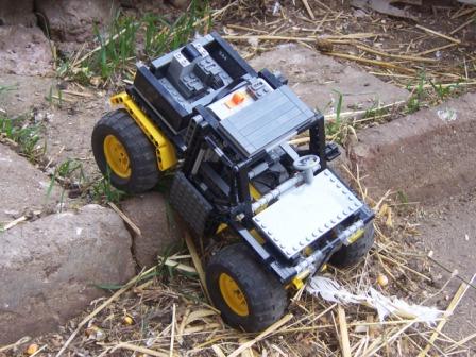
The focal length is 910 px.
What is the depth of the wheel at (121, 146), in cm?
87.5
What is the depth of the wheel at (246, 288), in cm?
82.8
